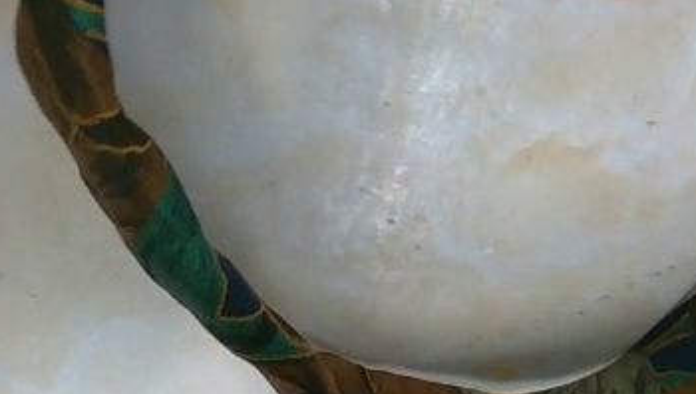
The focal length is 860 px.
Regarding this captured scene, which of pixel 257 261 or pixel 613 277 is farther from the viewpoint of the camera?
pixel 613 277

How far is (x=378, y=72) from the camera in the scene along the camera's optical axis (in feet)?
0.518

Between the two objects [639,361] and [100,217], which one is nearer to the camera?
[100,217]

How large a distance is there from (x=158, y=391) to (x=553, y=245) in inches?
3.47

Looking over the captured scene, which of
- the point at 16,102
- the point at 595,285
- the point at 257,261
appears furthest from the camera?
the point at 595,285

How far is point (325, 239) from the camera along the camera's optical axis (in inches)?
6.62

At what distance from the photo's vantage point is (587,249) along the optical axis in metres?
0.186

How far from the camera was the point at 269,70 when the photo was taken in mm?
152

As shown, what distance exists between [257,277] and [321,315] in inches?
0.65

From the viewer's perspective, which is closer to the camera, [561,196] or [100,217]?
[100,217]

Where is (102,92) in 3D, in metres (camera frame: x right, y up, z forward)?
(-0.038, 0.016, 0.134)

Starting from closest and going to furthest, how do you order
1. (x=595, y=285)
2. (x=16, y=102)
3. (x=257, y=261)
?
(x=16, y=102) < (x=257, y=261) < (x=595, y=285)

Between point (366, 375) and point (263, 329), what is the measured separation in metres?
0.034

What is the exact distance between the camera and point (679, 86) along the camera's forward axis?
17.6 cm

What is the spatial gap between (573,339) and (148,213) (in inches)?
4.15

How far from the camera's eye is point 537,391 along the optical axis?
0.648 feet

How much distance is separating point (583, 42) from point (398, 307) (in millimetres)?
63

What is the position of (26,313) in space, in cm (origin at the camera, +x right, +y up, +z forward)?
(-6.0, -2.2, 15.7)

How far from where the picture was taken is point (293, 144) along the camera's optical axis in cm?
15.9

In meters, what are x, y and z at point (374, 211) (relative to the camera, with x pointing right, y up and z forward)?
(0.005, -0.003, 0.169)

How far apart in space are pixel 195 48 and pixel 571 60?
0.071 m

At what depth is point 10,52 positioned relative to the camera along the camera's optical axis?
13.9 centimetres

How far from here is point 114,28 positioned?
14.2 centimetres
